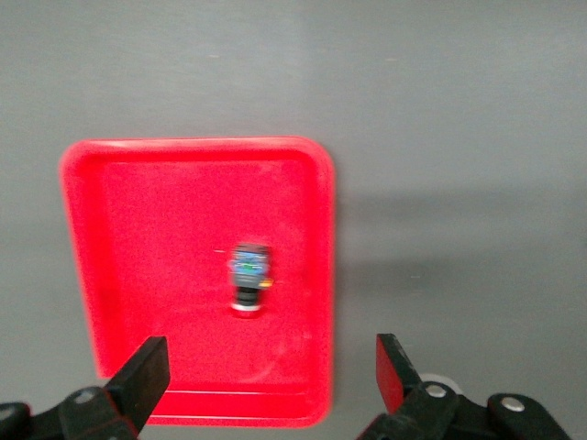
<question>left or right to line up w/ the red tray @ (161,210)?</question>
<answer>left</answer>
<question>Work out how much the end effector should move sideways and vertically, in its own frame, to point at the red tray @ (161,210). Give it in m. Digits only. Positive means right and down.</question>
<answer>[-0.134, -0.058]</answer>
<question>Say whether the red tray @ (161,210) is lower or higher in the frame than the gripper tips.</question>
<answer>higher</answer>
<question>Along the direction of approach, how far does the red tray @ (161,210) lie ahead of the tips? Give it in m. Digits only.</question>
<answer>0.220</answer>
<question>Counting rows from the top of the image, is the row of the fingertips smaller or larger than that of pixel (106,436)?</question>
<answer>smaller</answer>
